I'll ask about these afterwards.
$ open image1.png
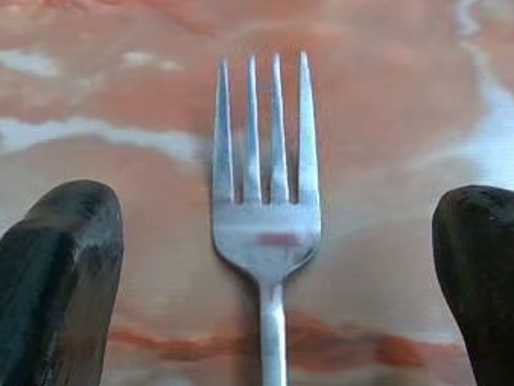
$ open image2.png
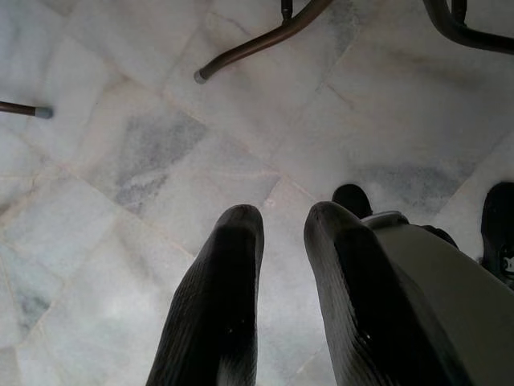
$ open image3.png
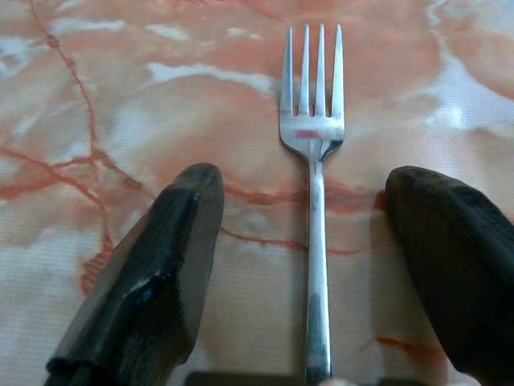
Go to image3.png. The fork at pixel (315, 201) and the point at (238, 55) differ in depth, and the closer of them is the fork at pixel (315, 201).
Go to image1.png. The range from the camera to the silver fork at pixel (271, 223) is 5 inches.
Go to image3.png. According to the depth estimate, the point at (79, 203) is 4 inches from the camera.
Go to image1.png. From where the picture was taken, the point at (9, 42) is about 7 inches away.
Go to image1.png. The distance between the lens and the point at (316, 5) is 7 inches.
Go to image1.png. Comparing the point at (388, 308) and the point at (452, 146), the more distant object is the point at (452, 146).
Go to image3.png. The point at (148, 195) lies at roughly 4 inches from the camera.
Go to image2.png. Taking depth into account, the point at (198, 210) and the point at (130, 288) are 10 inches apart.
